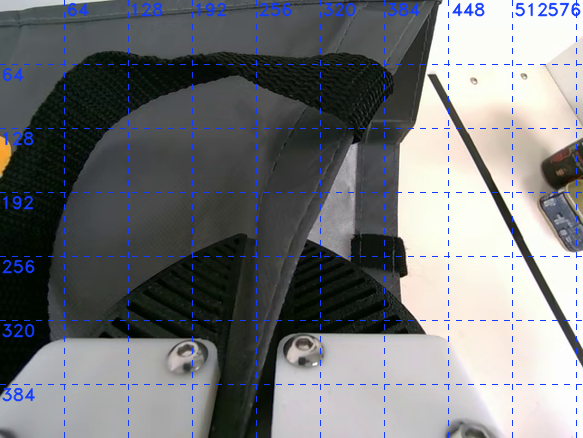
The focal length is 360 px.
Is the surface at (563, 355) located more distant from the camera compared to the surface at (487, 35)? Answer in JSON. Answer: {"estimate": false}
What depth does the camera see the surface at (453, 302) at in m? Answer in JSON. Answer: {"estimate_m": 0.439}
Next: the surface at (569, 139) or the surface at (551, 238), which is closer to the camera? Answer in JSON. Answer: {"estimate": "surface at (551, 238)"}
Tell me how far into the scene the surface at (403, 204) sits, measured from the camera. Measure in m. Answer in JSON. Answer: {"estimate_m": 0.469}
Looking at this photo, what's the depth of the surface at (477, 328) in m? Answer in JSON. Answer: {"estimate_m": 0.437}
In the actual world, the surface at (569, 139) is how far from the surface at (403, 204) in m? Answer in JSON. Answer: {"estimate_m": 0.413}
